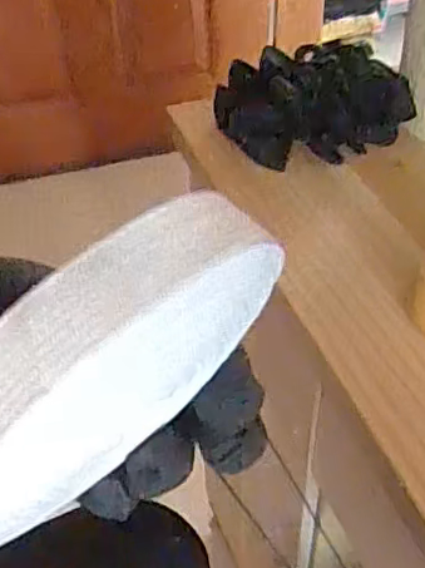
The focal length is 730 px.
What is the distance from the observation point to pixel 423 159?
1.960 ft

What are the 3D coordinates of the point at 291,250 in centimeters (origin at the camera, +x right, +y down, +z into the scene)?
(5.6, -2.3, 51.9)

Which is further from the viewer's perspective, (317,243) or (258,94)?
(258,94)

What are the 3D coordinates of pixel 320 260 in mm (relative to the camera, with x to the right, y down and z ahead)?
(74, -16, 505)

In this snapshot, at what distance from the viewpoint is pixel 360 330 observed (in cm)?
46.1

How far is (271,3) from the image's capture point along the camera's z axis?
6.795 ft

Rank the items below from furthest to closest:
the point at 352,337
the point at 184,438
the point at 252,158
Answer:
the point at 252,158 > the point at 352,337 > the point at 184,438

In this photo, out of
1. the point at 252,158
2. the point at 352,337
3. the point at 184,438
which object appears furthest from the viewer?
the point at 252,158

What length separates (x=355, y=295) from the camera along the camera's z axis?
0.48 m

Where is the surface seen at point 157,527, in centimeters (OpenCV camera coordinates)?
(-4.0, 17.6, 52.3)

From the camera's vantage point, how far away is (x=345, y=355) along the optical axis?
458 mm

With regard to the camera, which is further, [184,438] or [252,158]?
[252,158]

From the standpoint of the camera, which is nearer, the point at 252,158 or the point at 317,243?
the point at 317,243

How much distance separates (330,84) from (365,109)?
1.39 inches

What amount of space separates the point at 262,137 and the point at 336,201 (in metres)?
0.09

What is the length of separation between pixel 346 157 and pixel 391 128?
46mm

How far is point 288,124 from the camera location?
0.59 meters

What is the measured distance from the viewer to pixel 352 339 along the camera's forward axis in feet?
1.51

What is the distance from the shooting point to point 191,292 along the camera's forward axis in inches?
5.35

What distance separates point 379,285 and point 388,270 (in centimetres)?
1.2

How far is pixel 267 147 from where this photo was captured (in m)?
0.59

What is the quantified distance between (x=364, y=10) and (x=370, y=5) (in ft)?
0.10

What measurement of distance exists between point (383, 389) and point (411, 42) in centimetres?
30.5
